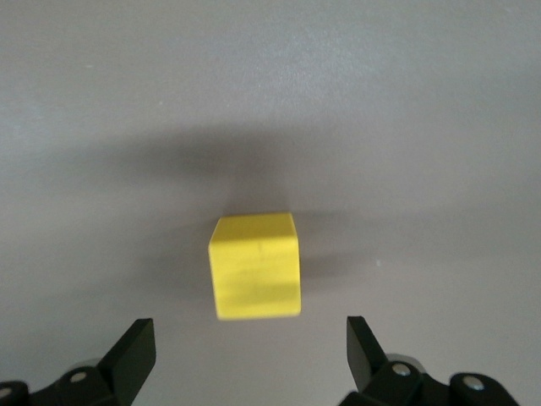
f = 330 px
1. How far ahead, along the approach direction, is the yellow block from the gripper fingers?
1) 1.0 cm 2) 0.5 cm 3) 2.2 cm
3) 2.2 cm
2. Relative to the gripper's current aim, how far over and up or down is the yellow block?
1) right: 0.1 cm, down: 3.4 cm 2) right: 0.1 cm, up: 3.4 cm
2) right: 0.1 cm, up: 3.4 cm
